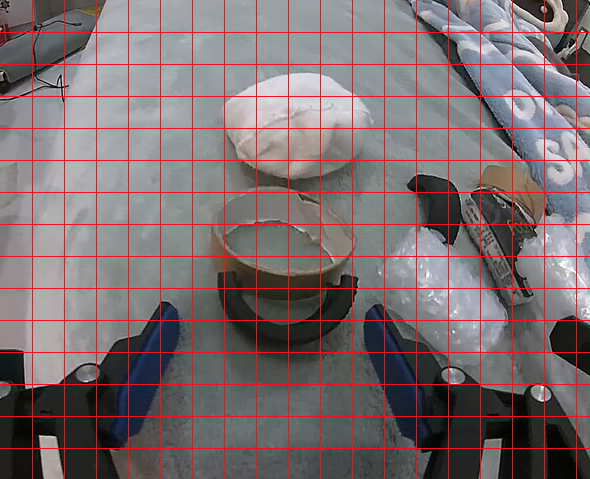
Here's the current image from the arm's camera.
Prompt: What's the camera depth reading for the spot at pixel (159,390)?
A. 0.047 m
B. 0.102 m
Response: B.

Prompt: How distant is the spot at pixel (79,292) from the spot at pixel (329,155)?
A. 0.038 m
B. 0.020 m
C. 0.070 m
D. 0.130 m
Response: D.

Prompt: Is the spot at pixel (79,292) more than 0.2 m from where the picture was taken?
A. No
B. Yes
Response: A.

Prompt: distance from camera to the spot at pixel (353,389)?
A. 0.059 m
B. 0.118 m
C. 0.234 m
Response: B.

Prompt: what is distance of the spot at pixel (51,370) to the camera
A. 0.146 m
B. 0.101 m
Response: B.

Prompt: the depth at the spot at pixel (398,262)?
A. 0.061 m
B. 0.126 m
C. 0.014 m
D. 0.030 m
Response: B.

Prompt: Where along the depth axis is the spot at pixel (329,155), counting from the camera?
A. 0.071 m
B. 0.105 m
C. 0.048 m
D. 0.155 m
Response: D.

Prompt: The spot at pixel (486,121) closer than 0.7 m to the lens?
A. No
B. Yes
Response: B.

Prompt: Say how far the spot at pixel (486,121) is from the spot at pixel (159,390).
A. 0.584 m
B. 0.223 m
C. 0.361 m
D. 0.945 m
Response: C.

